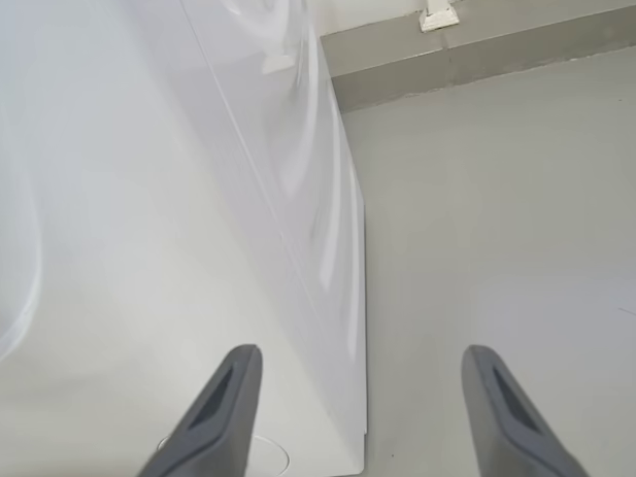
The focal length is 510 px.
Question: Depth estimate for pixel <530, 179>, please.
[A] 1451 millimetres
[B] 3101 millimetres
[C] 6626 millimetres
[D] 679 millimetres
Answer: D

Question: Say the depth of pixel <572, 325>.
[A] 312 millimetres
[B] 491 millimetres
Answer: B

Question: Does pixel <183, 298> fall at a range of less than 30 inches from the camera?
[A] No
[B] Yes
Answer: B

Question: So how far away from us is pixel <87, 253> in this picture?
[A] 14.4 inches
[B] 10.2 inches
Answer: B

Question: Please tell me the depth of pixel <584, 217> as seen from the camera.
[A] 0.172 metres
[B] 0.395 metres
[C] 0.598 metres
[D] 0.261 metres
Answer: C

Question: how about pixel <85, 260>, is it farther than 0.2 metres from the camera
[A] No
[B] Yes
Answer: B

